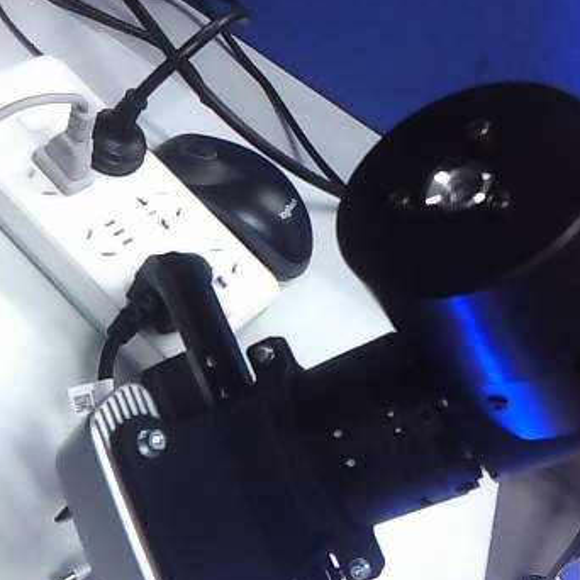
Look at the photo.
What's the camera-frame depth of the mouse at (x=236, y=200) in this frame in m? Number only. 0.42
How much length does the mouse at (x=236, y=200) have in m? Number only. 0.10
